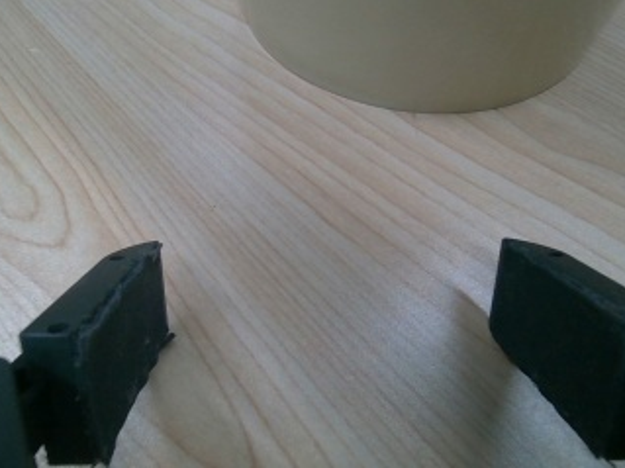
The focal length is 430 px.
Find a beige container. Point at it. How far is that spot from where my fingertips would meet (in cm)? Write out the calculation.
Where the fingertips would meet: pixel (324, 265), depth ≈ 11.2 cm
Beige container: pixel (408, 53), depth ≈ 11.7 cm
Forward = object depth - fingertip depth = 11.7 - 11.2 = 0.5 cm
Right of the fingertips ≈ 2.4 cm
Down from the fingertips ≈ -5.8 cm
Distance = √(forward² + right² + down²) = √(0.5² + 2.4² + (-5.8)²) = 6.3 cm
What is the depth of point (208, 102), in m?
0.14
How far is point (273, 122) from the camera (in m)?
0.13
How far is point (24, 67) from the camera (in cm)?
14.6
